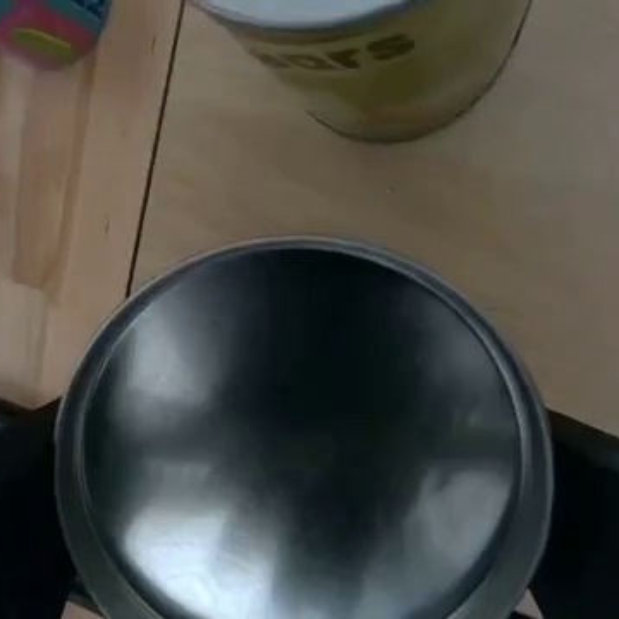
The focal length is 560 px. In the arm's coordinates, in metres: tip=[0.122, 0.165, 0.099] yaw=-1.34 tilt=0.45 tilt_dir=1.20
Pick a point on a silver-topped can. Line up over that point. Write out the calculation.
Silver-topped can: pixel (301, 432)
Where the gripper would land: (304, 412)
Offset right in the image ≈ 0.005 m
Offset up in the image ≈ 0.002 m
Image right, in the arm's axes = (cos(yaw), sin(yaw)) = (cos(-1.34), sin(-1.34)) = (0.229, -0.973)
Image up, in the arm's axes = (-sin(yaw), cos(yaw)) = (0.973, 0.229)
Move = offset right * image right + offset up * image up = 0.005 * (0.229, -0.973) + 0.002 * (0.973, 0.229) = (0.003, -0.004) m
New position = tip + move = (0.122, 0.165) + (0.003, -0.004) = (0.125, 0.161) m
Distance to move = sqrt(0.003^2 + (-0.004)^2) = 0.005 m
Lined up to begin with (within 0.02 m)? 0.005 < 0.02, so yes
